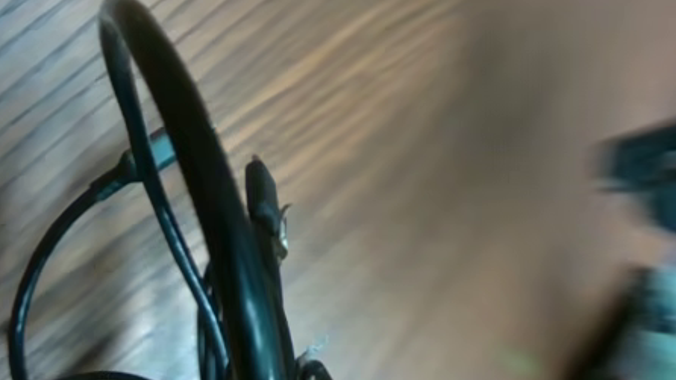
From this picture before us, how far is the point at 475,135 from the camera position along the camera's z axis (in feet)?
1.029

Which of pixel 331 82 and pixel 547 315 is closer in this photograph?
pixel 331 82

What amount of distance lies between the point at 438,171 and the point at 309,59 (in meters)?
0.111

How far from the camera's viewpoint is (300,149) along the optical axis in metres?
0.233

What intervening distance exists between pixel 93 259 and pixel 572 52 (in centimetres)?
34.4

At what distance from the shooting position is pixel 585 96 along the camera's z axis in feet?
1.277

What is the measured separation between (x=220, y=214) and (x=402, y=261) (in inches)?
9.17

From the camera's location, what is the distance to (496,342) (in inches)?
14.47

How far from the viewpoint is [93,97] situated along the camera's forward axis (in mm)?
172

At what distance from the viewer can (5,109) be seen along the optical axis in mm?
155

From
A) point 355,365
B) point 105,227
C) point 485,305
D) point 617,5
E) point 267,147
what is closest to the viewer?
point 105,227

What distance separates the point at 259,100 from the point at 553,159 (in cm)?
25.0

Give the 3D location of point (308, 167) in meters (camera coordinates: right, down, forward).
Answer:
(-0.015, -0.011, 0.237)

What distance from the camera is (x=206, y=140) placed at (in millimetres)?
69

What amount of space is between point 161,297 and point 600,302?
41.3 centimetres

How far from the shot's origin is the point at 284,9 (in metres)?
0.217

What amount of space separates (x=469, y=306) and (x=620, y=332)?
8.86 inches

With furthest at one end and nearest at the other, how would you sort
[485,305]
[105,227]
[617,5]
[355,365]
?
[617,5] > [485,305] > [355,365] > [105,227]

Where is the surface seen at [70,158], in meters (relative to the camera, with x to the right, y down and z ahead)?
(-0.097, -0.012, 0.170)

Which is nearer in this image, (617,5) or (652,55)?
(617,5)

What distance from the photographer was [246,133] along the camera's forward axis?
8.41 inches

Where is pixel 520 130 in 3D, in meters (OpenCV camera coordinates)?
(0.121, -0.039, 0.343)
